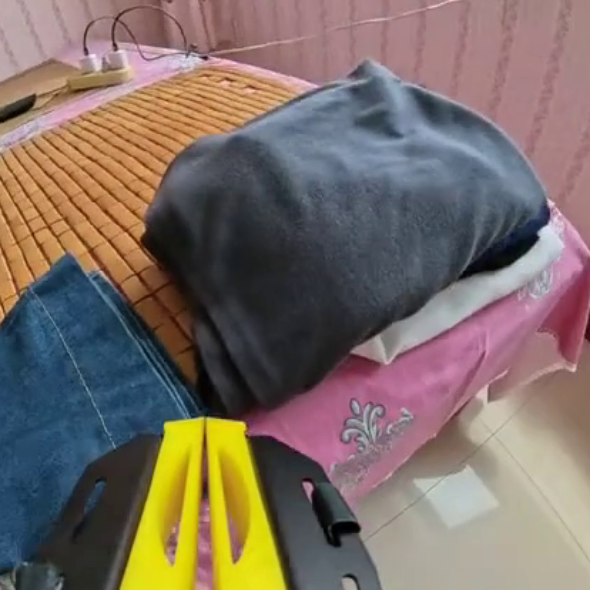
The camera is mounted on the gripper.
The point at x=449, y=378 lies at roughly 35.3 centimeters from the camera.
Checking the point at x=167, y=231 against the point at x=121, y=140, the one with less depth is the point at x=167, y=231.
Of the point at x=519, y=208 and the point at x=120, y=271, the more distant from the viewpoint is the point at x=120, y=271.
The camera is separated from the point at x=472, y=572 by 61.9 centimeters.
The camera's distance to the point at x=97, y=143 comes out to 64.3 centimeters.
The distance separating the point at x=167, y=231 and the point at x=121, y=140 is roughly 43.2 centimeters.
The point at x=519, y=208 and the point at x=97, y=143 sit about 64.1 centimeters from each other.
